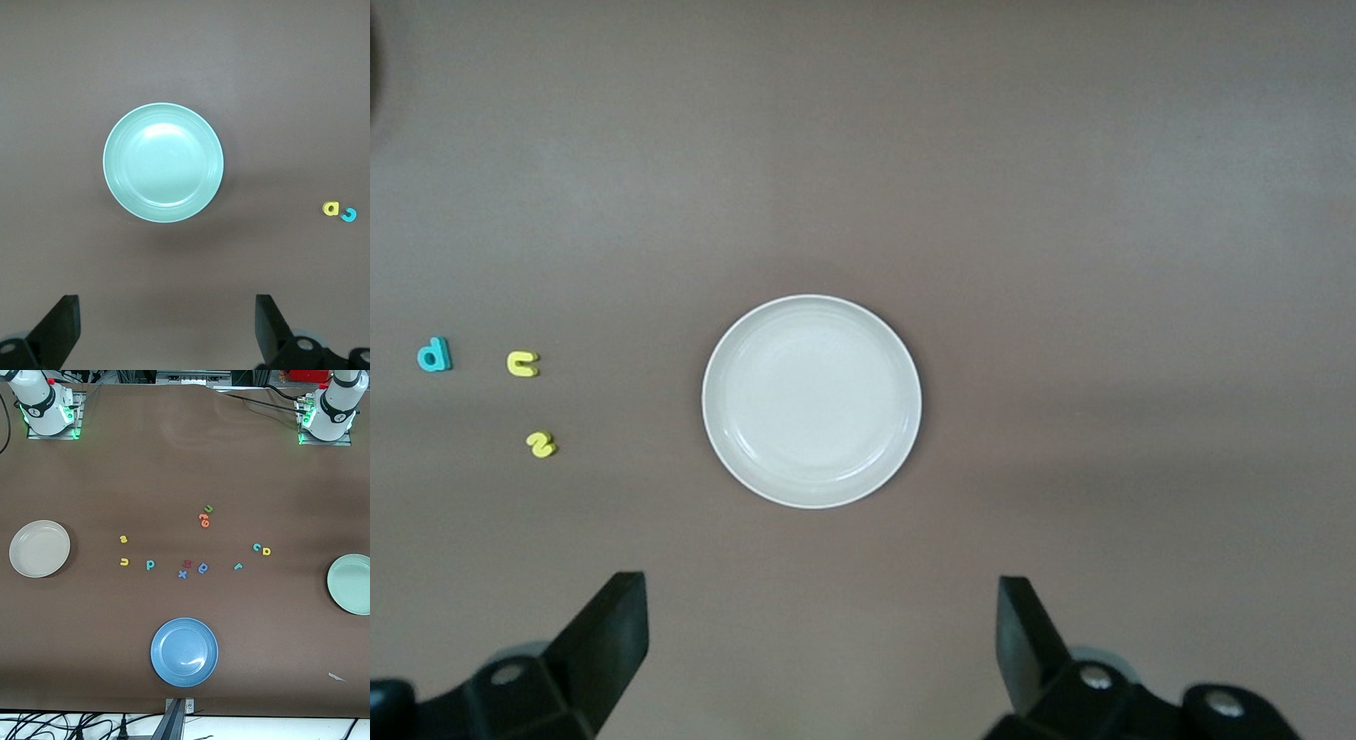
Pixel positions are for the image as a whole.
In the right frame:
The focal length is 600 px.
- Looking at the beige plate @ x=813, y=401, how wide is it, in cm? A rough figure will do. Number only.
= 20
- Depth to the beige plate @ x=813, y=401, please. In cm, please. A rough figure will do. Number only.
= 56
